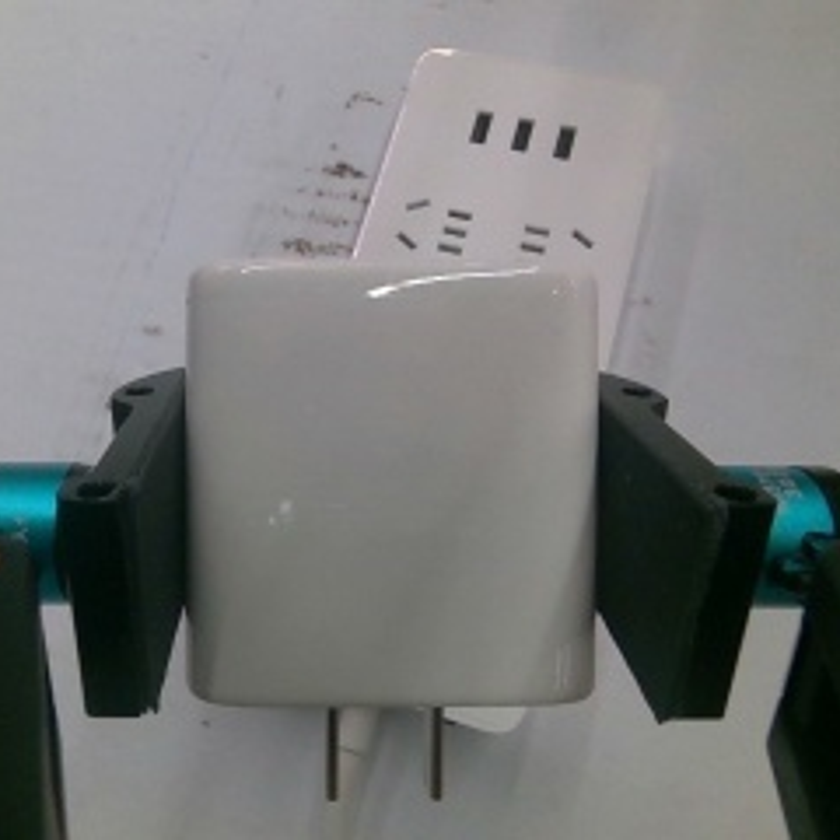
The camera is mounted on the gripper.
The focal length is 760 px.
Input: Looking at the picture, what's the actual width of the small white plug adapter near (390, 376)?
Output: about 47mm
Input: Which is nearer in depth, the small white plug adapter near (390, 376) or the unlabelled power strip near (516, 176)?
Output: the small white plug adapter
